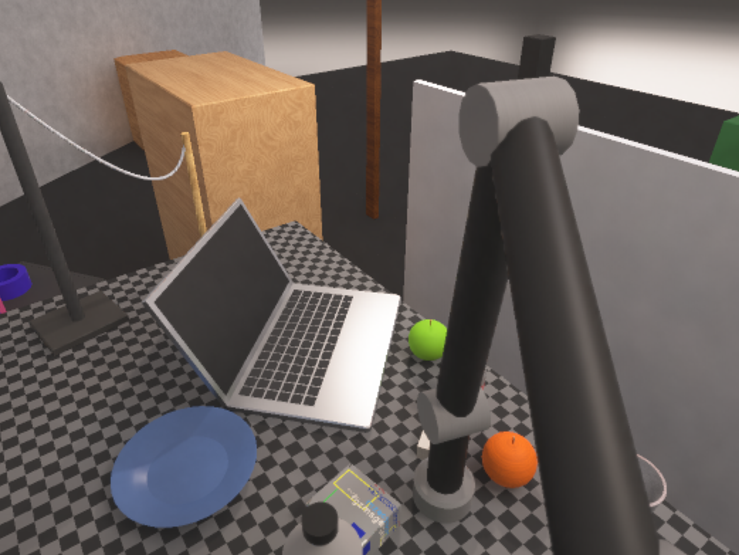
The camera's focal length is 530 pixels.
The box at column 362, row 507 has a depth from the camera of 0.582 m.
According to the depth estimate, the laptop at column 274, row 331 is 0.867 m from the camera.
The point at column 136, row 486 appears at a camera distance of 0.633 m.
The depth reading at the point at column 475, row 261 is 0.411 m.
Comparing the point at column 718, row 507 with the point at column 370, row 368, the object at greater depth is the point at column 718, row 507.
